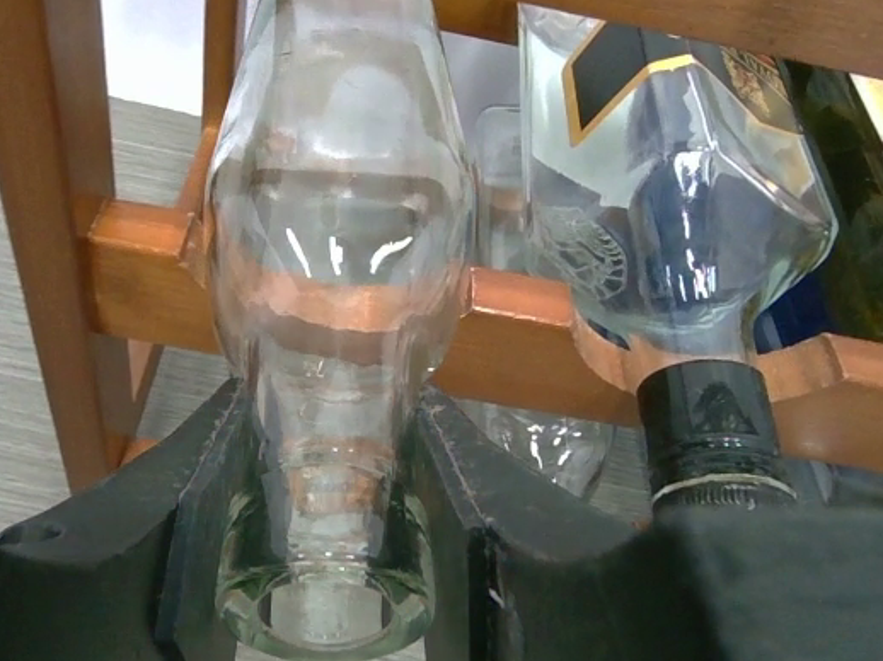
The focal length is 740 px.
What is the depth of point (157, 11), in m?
0.443
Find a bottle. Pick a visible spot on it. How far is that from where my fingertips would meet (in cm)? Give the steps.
Where the fingertips would meet: at (327, 398), depth ≈ 14.9 cm
Bottle: at (343, 188), depth ≈ 12.9 cm
Ahead = object depth - fingertip depth = 12.9 - 14.9 = -2.0 cm
Right of the fingertips ≈ 0.3 cm
Down from the fingertips ≈ -3.9 cm
Total distance = √(ahead² + right² + down²) = √((-2.0)² + 0.3² + (-3.9)²) = 4.4 cm
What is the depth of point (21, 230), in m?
0.161
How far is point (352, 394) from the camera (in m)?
0.123
